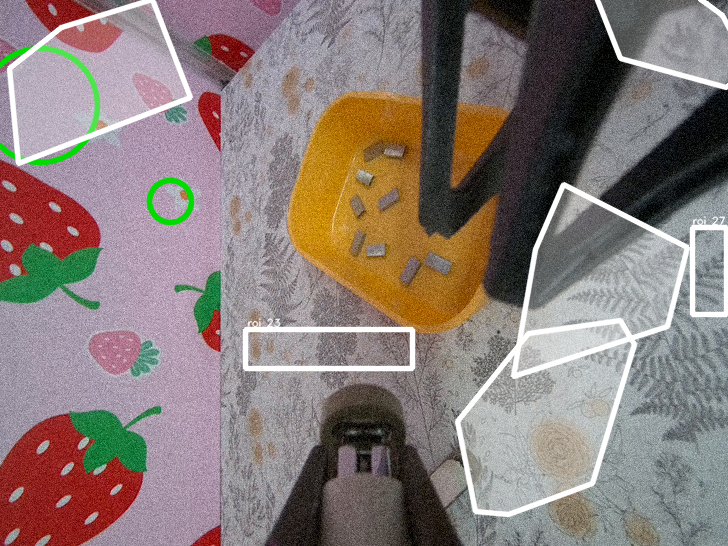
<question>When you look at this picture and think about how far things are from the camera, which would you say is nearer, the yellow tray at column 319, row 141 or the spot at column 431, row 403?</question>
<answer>Pretty sure it's the spot at column 431, row 403.</answer>
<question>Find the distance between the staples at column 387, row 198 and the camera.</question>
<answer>Maybe 0.344 meters.</answer>
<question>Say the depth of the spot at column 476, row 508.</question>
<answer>Depth: 0.257 meters.</answer>
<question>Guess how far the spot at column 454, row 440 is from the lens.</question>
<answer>0.276 meters.</answer>
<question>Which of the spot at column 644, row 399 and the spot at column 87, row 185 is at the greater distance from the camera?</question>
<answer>I'd go with the spot at column 87, row 185.</answer>
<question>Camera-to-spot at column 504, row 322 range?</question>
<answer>I'd say 0.261 meters.</answer>
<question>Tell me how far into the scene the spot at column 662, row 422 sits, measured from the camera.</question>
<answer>Looks like 0.194 meters.</answer>
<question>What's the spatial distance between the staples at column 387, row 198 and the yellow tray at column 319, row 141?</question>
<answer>Estimated: 0.099 meters.</answer>
